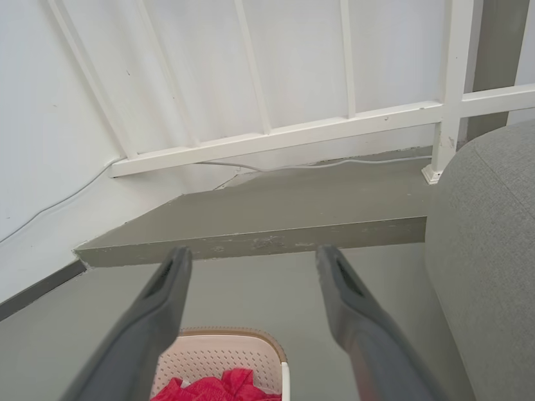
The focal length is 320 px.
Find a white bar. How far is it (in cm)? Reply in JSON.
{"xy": [413, 114], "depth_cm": 66.2}
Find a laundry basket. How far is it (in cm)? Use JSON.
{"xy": [209, 351], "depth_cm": 50.0}
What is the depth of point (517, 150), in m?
0.331
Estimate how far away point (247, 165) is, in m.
1.025
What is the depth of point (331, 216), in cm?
73.1
